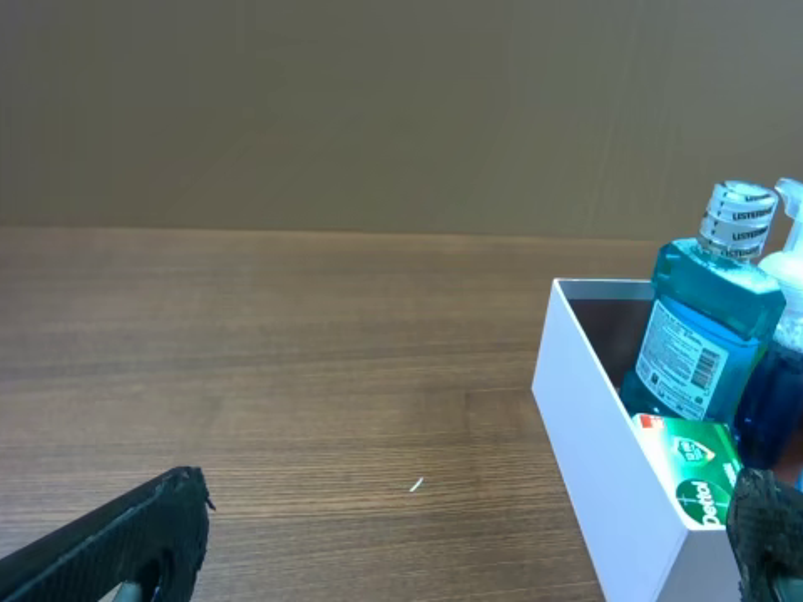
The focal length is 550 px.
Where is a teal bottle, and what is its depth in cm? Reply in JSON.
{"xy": [721, 301], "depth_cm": 28.8}
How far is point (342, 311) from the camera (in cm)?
46.9
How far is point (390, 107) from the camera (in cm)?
55.1
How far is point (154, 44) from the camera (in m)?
0.491
